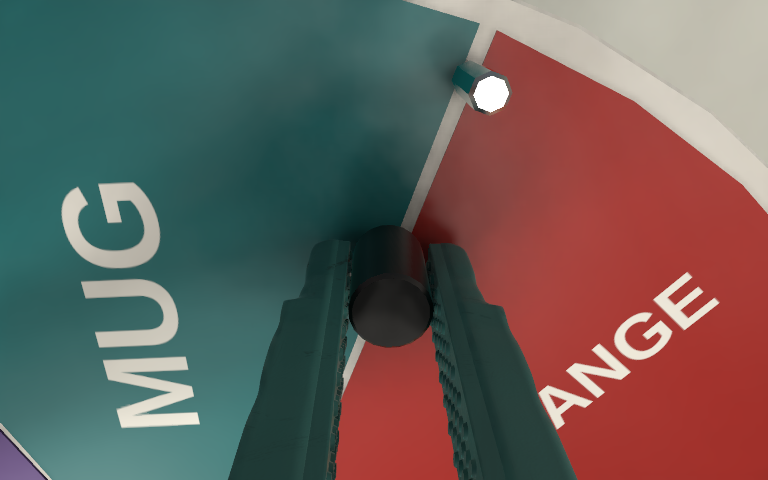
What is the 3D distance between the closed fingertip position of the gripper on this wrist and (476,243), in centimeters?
2.9

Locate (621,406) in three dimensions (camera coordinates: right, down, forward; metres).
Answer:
(0.085, 0.059, 0.197)

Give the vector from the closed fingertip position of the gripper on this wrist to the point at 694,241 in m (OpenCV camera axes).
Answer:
(0.096, -0.008, 0.005)

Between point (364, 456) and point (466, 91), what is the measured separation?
5.49 inches

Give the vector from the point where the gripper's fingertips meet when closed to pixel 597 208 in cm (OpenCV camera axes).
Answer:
(6.4, -1.8, 0.1)

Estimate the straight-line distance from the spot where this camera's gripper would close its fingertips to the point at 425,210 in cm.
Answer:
2.0

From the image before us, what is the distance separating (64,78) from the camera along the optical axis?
0.500 ft

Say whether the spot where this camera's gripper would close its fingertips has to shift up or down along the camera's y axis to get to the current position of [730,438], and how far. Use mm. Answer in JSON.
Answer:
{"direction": "down", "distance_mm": 65}

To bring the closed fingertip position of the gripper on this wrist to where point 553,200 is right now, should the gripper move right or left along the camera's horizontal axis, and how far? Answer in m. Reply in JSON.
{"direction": "right", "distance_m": 0.050}

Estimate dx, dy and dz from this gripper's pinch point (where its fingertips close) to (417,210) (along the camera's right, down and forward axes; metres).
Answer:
(0.009, -0.017, 0.001)

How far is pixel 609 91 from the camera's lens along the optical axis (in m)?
0.16

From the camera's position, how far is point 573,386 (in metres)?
0.19

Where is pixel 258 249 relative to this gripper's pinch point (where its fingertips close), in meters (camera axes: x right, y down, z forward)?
(-0.040, -0.005, 0.004)

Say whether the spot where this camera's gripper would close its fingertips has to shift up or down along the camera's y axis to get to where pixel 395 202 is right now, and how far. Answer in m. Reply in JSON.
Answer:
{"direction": "up", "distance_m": 0.019}

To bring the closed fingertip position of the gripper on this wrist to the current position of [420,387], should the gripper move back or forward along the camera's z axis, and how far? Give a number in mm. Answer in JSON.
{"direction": "forward", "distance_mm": 25}

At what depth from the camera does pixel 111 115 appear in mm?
156

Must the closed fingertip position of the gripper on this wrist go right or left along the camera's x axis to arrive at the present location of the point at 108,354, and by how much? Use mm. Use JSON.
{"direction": "left", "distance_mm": 94}

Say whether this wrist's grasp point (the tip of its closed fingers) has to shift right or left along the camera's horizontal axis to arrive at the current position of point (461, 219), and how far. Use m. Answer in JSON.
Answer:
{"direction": "right", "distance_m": 0.022}

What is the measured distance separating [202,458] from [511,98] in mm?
165

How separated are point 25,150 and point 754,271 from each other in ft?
0.74
